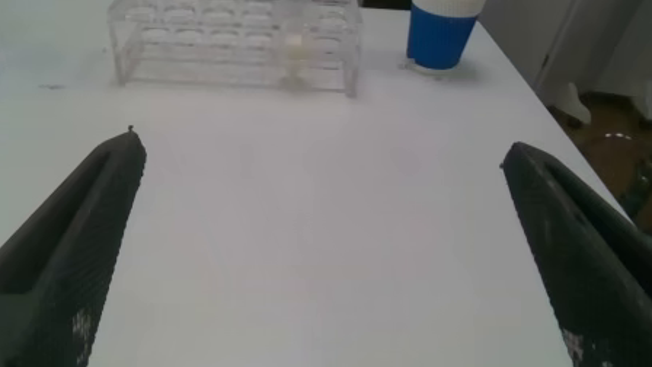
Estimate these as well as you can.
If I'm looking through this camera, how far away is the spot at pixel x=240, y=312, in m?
0.283 meters

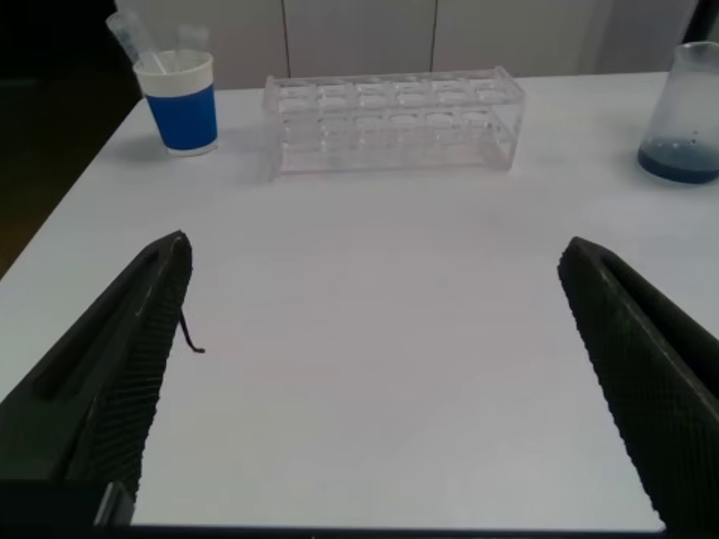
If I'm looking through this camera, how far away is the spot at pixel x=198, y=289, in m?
0.354 meters

